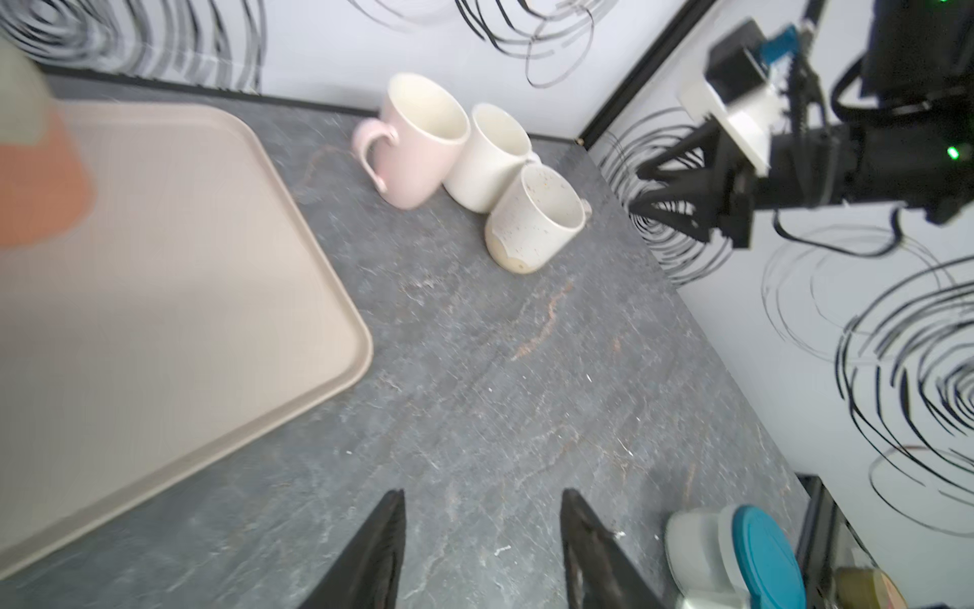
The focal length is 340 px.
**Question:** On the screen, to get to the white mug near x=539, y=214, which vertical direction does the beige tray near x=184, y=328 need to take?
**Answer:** up

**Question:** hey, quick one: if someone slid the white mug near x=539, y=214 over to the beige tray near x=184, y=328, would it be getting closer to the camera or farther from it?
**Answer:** closer

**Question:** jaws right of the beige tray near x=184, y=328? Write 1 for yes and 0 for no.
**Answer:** 1

